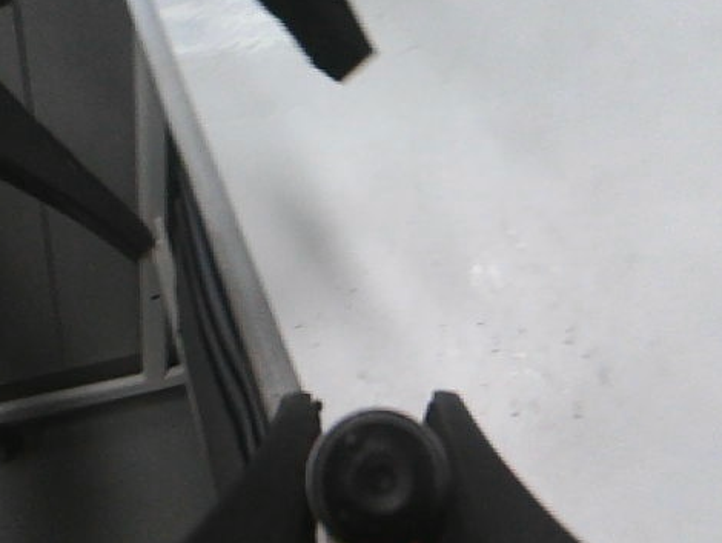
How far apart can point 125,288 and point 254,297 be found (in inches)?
34.30

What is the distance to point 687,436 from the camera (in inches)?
9.44

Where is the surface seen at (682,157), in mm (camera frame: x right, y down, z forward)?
(118, -42, 274)

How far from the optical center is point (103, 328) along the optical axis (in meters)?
1.220

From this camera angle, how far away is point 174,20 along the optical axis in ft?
1.738

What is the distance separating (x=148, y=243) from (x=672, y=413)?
0.176 meters

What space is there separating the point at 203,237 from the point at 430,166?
14.3 cm

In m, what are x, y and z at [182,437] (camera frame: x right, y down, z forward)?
(-0.290, 0.268, 1.238)

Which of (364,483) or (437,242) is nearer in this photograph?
(364,483)

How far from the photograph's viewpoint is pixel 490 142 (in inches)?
12.96

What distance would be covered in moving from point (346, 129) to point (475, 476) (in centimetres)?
31.7

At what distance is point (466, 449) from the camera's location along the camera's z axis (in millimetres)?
94

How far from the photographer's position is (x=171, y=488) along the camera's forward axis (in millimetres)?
1182

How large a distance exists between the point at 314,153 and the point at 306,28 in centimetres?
21.1

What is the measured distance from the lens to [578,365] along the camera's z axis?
0.268m

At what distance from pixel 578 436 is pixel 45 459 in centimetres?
115.8

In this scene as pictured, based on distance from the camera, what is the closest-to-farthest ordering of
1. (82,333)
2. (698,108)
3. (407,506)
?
(407,506) → (698,108) → (82,333)

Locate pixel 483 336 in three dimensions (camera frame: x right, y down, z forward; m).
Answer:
(0.048, 0.025, 0.296)

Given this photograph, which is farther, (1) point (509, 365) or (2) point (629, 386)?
(1) point (509, 365)

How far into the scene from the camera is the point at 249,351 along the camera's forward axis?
1.180ft

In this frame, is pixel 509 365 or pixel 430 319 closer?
pixel 509 365

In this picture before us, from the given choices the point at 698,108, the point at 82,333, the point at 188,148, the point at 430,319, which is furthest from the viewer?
the point at 82,333

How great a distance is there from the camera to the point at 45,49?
877 millimetres
